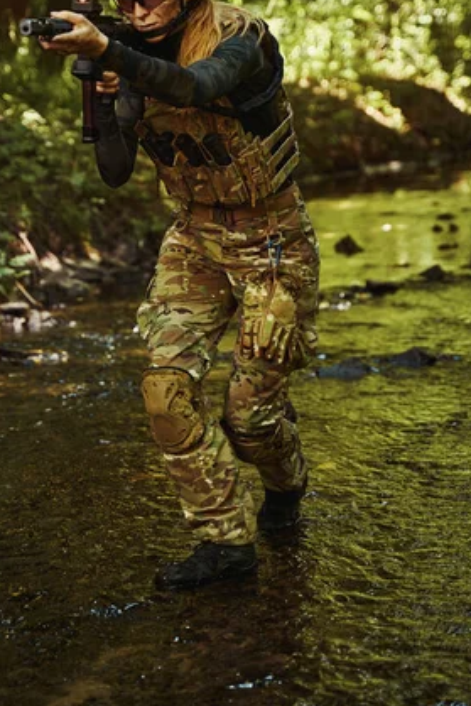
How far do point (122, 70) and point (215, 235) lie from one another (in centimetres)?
97

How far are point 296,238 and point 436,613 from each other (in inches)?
53.4

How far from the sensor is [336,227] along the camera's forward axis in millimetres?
14611

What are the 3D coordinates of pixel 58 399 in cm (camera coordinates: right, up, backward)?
(-95, -25, -743)

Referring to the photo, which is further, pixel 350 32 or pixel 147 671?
pixel 350 32

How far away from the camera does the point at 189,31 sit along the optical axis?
4487 millimetres

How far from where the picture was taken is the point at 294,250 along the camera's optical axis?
4734 millimetres

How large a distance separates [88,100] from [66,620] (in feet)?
5.18

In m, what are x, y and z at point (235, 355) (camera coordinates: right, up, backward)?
(0.00, -0.01, -4.73)

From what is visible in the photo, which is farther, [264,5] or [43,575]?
[264,5]

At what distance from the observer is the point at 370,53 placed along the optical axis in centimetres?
2698

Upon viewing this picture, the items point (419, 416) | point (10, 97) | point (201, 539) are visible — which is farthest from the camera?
point (10, 97)

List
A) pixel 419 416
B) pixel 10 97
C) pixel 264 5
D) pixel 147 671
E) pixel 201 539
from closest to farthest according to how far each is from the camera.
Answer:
1. pixel 147 671
2. pixel 201 539
3. pixel 419 416
4. pixel 10 97
5. pixel 264 5

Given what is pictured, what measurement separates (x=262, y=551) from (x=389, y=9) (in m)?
25.2

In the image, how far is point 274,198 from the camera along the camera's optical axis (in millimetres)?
4676

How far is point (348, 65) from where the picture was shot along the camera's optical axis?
993 inches

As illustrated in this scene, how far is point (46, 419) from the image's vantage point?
275 inches

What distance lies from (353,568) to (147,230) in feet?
27.0

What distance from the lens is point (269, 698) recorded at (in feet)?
11.9

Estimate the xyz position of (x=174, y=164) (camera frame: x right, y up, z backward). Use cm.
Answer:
(-20, 63, -461)

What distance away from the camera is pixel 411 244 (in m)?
13.1

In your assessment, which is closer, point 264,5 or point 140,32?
point 140,32

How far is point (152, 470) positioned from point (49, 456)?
1.84 ft
